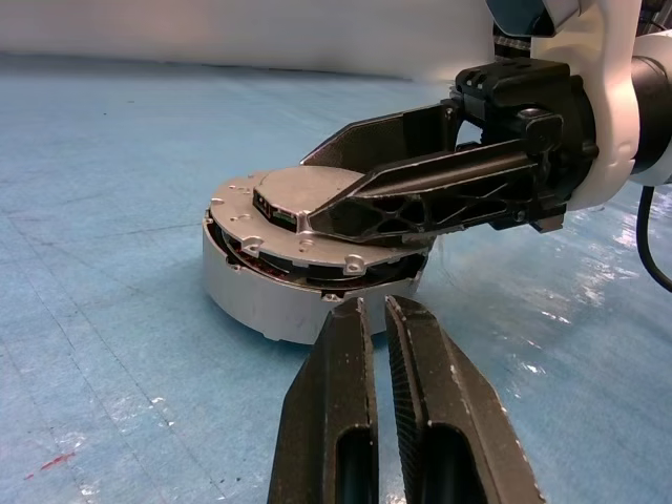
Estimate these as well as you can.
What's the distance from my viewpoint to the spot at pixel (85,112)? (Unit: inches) 14.1
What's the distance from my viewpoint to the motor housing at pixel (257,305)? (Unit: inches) 6.0
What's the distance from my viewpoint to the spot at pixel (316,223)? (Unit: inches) 5.5
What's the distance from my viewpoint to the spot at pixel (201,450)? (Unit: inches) 5.1
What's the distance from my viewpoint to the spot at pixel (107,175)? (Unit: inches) 10.6
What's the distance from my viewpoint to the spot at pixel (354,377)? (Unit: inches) 2.7
